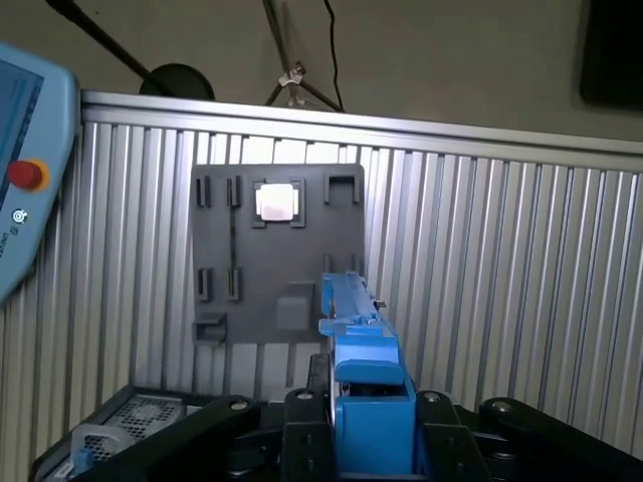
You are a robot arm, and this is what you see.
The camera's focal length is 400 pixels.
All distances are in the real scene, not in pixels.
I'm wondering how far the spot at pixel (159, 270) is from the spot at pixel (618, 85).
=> 141.9 cm
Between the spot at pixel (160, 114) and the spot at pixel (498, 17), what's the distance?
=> 124.0 cm
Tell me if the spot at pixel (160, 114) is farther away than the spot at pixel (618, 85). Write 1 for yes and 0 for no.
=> 0
